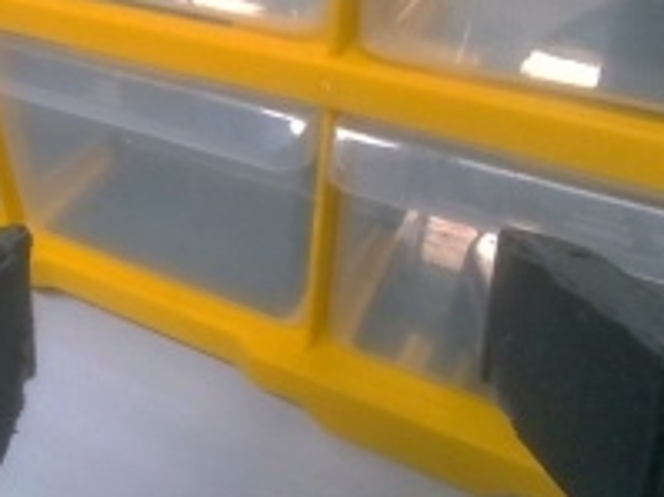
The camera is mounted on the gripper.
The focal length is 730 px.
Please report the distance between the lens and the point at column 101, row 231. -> The point at column 101, row 231 sits about 0.241 m away.
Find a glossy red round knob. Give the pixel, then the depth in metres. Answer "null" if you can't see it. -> null
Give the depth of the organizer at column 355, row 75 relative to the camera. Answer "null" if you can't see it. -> About 0.162 m.
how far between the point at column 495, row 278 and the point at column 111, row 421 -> Somewhere around 0.155 m.
